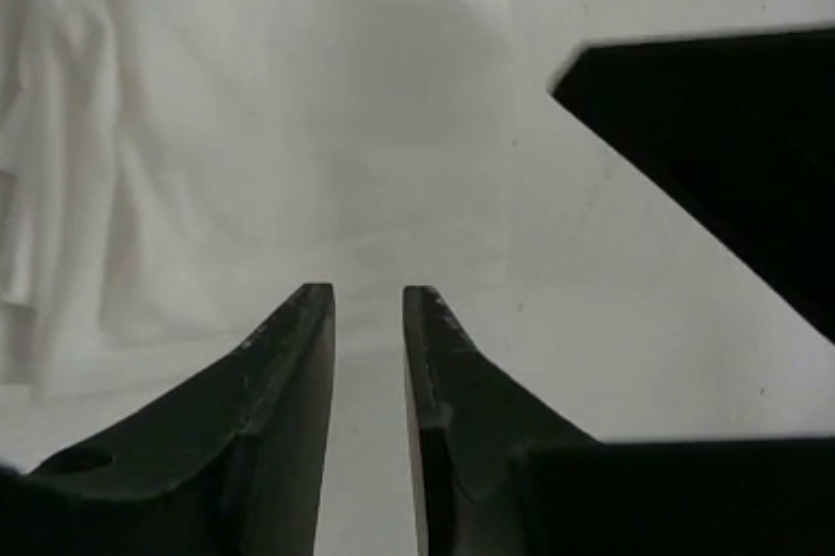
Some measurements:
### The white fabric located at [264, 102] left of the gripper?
Yes.

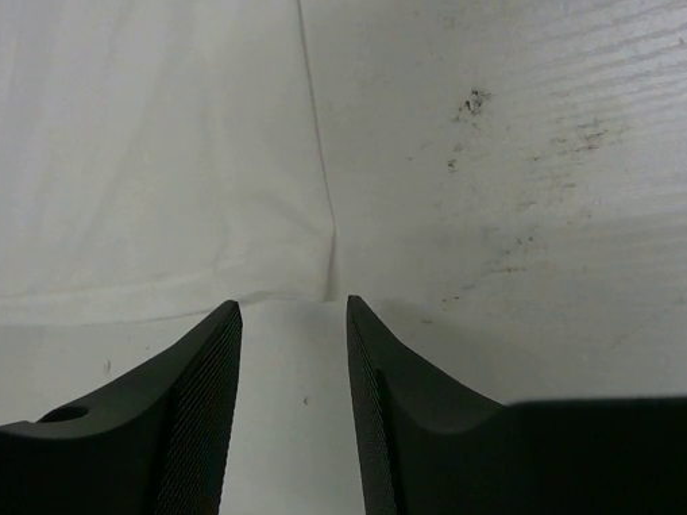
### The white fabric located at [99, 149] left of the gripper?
Yes.

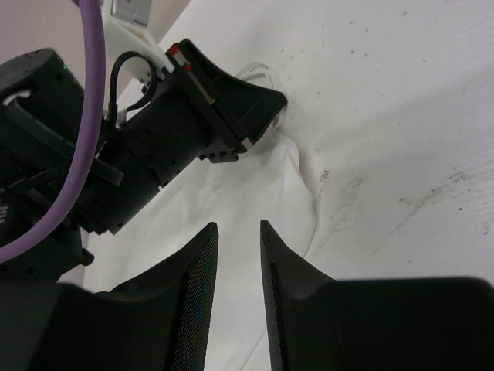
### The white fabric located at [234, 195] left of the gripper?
Yes.

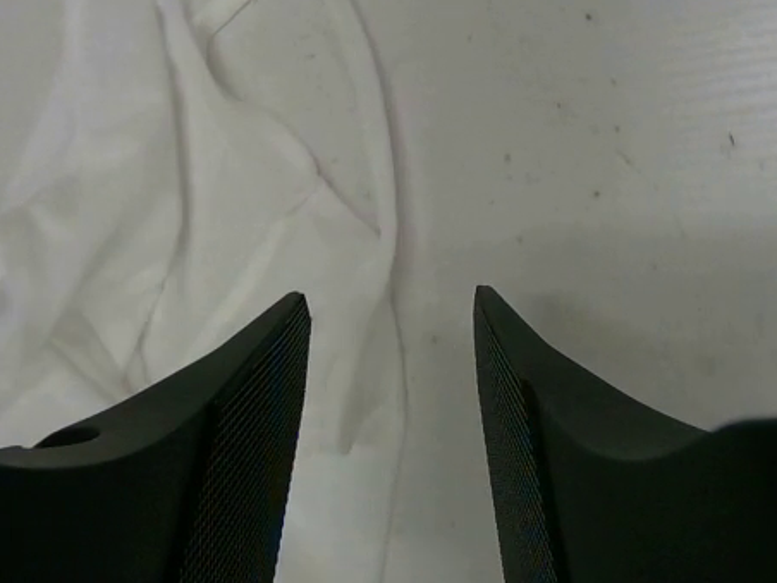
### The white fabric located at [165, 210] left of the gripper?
Yes.

